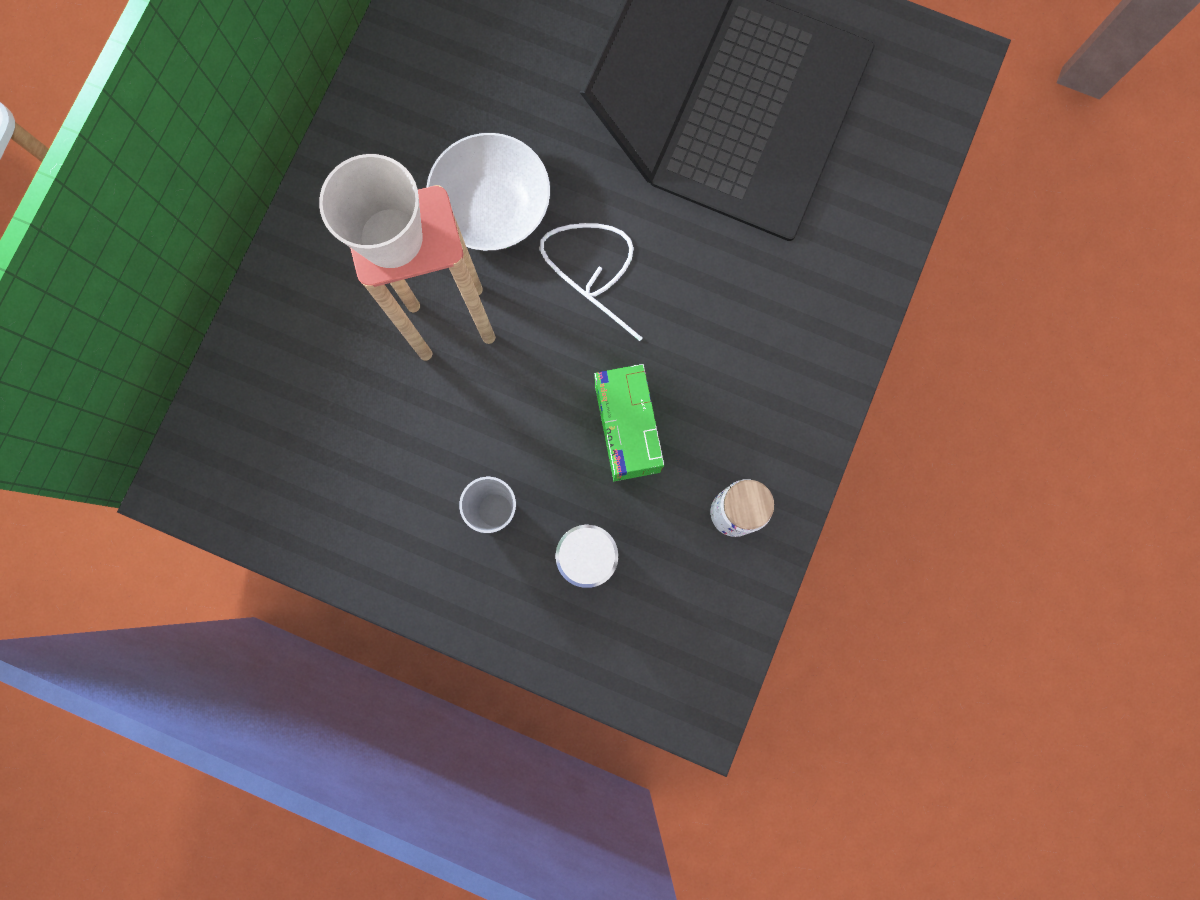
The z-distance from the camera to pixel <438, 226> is 0.94 m.
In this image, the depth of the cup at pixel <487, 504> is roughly 1.21 m.
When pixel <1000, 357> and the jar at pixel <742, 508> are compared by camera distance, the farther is pixel <1000, 357>.
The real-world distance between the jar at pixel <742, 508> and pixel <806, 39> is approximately 0.68 m.
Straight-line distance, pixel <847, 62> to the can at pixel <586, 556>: 0.78 m.
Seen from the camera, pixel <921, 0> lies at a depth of 2.11 m.
